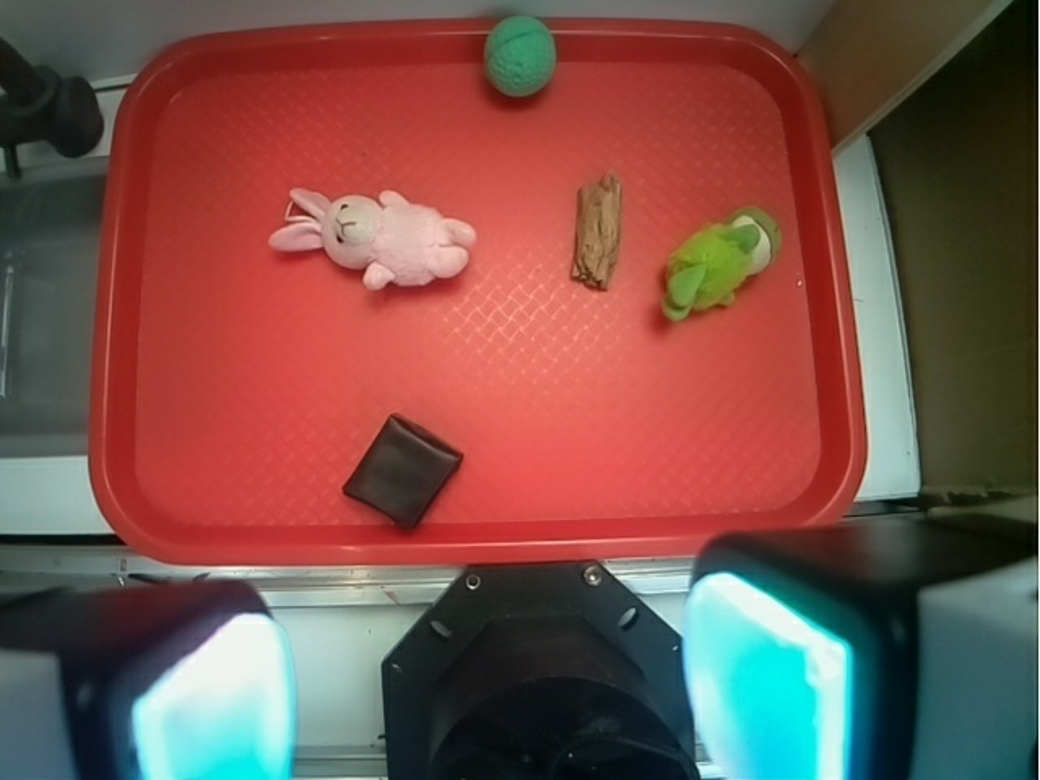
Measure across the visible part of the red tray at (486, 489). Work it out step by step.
Real size ≈ 41.4 cm
Edges: (99, 297), (848, 288)
Size in pixels = √((848 - 99)² + (297 - 288)²) = 749 px
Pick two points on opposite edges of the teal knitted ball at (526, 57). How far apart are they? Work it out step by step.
Real size ≈ 4.0 cm
Edges: (485, 57), (556, 57)
Size in pixels = 556 - 485 = 71 px
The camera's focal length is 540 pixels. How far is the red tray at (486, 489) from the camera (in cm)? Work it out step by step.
Distance from the camera = focal length × real size / size in pixels = 540 × 41.4 / 749 = 29.8 cm
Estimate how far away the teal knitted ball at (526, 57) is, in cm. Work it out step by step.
Distance from the camera = focal length × real size / size in pixels = 540 × 4.0 / 71 = 30.4 cm
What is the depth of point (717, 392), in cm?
29.6
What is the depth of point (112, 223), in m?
0.288
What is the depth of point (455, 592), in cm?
26.5
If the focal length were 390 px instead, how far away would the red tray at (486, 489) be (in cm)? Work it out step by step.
Distance from the camera = focal length × real size / size in pixels = 390 × 41.4 / 749 = 21.6 cm
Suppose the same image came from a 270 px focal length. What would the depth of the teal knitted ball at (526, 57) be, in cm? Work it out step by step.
Distance from the camera = focal length × real size / size in pixels = 270 × 4.0 / 71 = 15.2 cm
